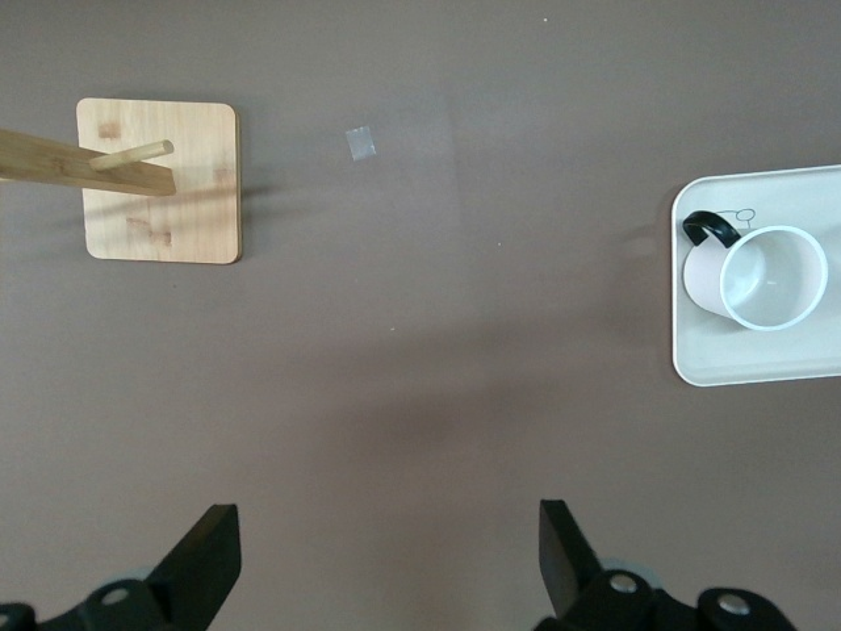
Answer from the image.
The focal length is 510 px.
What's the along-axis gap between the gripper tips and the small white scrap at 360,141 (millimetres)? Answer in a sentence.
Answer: To be level with the small white scrap at 360,141, the gripper must still advance 373 millimetres.
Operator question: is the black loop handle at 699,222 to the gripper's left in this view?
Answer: No.
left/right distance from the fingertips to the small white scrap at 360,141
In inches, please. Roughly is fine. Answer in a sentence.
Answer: The lateral offset of the small white scrap at 360,141 from the gripper fingertips is 2 inches left.
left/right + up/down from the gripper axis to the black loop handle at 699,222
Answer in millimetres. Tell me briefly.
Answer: You'd move 265 millimetres right and 126 millimetres up.
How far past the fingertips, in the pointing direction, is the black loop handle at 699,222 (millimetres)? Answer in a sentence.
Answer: The forward distance from the fingertips along the gripper's axis to the black loop handle at 699,222 is 318 millimetres.
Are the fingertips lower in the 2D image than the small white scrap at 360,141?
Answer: Yes.
